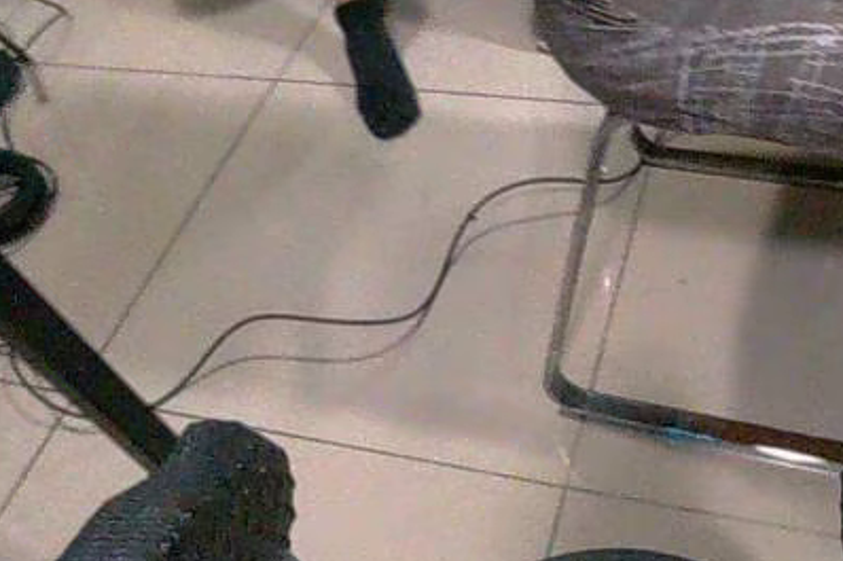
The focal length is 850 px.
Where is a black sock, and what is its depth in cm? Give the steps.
Pixel: (388, 109)
Edge pixels: (353, 0), (398, 134)
Apparent span = √((398 − 353)² + (134 − 0)²) = 141 px
True span ≈ 19.9 cm
Depth = focal length × true span ÷ apparent span = 850 × 19.9 ÷ 141 = 120.0 cm
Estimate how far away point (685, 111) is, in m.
0.530
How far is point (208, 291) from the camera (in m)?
1.027
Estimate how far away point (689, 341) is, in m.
0.910
